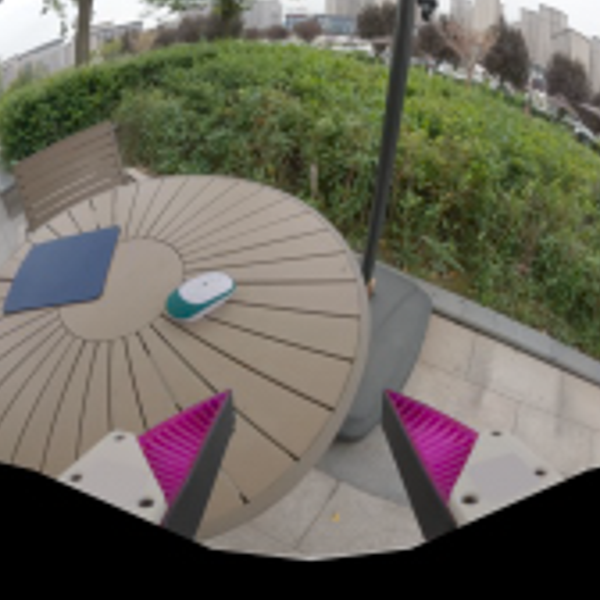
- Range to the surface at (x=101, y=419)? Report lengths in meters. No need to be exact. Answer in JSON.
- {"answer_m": 0.29}
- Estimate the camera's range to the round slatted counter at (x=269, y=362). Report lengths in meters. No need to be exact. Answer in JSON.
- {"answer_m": 0.37}
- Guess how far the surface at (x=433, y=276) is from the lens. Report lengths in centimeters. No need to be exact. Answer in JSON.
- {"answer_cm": 153}
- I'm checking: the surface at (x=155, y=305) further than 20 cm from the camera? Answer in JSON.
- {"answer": true}
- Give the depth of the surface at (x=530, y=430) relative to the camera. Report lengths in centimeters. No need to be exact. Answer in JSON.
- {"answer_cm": 100}
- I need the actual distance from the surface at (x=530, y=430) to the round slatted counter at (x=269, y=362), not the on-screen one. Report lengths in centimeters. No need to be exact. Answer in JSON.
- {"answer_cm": 133}
